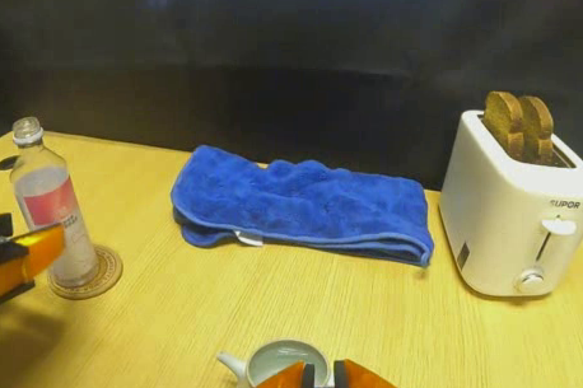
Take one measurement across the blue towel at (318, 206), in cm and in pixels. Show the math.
True size ≈ 33.2 cm
Edges: (172, 193), (426, 216)
Apparent size = √((426 - 172)² + (216 - 193)²) = 255 px
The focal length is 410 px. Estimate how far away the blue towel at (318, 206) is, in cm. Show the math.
Depth = focal length × true size / apparent size = 410 × 33.2 / 255 = 53.4 cm
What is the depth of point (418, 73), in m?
0.524
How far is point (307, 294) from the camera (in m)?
0.415
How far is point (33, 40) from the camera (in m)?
0.560
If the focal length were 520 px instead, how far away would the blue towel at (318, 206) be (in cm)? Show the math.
Depth = focal length × true size / apparent size = 520 × 33.2 / 255 = 67.7 cm
